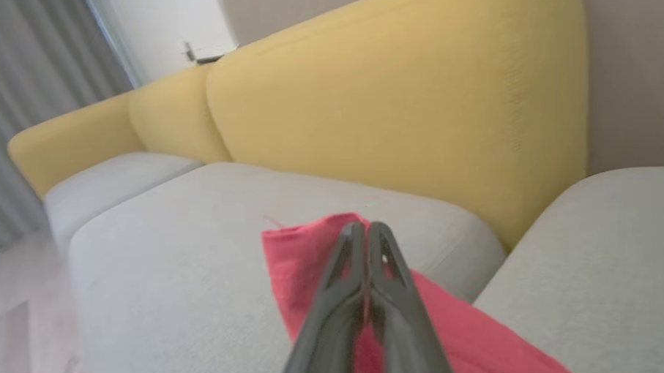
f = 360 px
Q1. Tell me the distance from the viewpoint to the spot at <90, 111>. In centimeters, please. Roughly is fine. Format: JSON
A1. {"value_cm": 219}

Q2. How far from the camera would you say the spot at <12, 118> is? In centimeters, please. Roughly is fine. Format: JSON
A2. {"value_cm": 259}

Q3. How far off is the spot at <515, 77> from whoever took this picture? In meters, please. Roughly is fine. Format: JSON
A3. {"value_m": 0.51}

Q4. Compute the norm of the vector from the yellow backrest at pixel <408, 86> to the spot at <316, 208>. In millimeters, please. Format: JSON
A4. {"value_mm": 274}

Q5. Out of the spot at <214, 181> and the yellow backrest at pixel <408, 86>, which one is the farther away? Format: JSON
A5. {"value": "spot at <214, 181>"}

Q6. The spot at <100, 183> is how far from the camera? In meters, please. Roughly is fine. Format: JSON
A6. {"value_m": 1.62}

